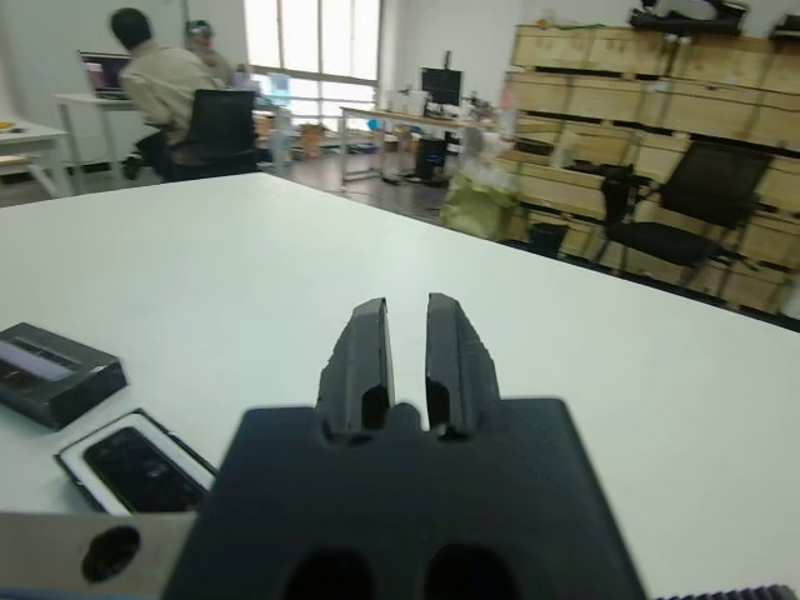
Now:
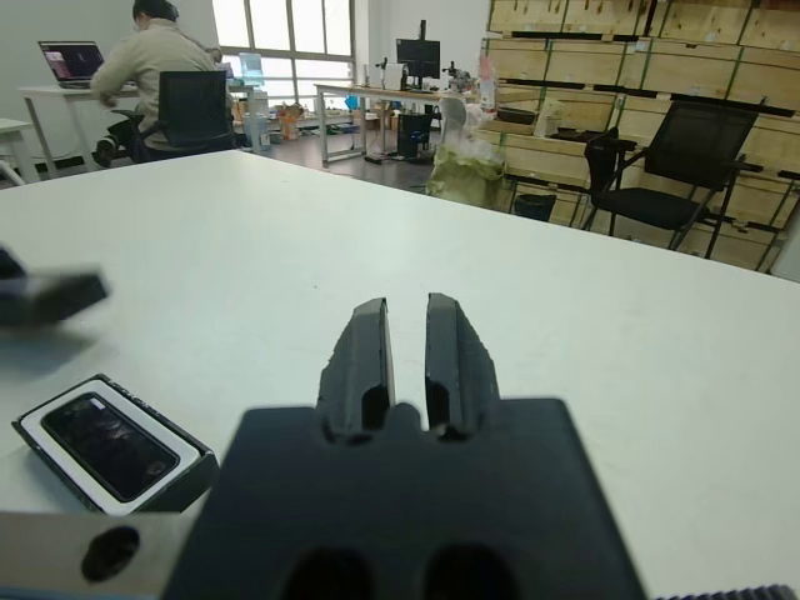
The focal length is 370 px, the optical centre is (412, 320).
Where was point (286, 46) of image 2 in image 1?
[314, 69]
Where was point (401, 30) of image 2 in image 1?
[427, 59]
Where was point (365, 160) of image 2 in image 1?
[382, 181]
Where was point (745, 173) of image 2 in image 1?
[760, 213]
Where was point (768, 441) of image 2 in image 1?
[778, 510]
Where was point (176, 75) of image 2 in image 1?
[208, 93]
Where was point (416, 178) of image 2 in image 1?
[431, 200]
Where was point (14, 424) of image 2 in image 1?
[55, 457]
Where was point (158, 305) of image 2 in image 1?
[189, 334]
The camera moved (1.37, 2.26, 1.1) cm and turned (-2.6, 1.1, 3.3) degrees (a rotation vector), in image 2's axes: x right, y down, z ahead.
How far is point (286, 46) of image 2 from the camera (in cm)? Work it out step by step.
Same point in image 1: (314, 69)
Lens distortion: small
Without the rotation = (314, 69) rotated by (2.6, -1.1, -3.3) degrees = (288, 49)
Shift in y = 49 − 46 = 3 px, too small to triangulate
Depth by eye ≈ 431.7 cm
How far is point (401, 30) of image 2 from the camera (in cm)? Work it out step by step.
Same point in image 1: (427, 59)
Lens distortion: small
Without the rotation = (427, 59) rotated by (2.6, -1.1, -3.3) degrees = (404, 33)
Shift in x = 404 − 401 = 3 px, too small to triangulate
Depth by eye ≈ 418.1 cm
